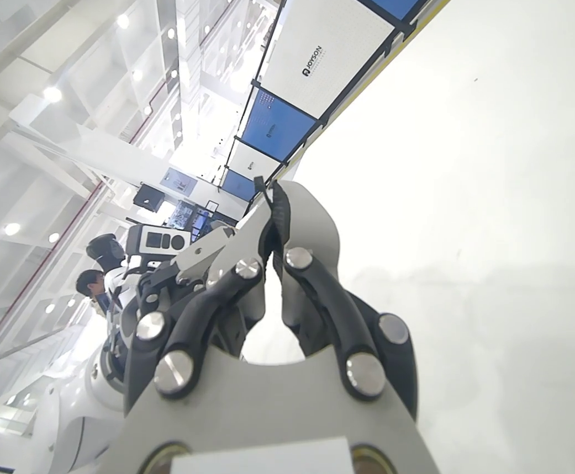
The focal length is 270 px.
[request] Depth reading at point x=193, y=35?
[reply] About 4.850 m from the camera.
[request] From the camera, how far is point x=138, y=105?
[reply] Its depth is about 4.849 m.
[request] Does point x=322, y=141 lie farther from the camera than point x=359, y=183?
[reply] yep
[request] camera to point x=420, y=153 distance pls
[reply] Its depth is about 0.262 m.
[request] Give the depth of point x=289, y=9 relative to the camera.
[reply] I'd estimate 2.003 m.
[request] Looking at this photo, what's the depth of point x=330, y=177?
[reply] About 0.476 m from the camera.
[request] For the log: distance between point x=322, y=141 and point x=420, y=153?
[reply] About 0.412 m, straight-line.
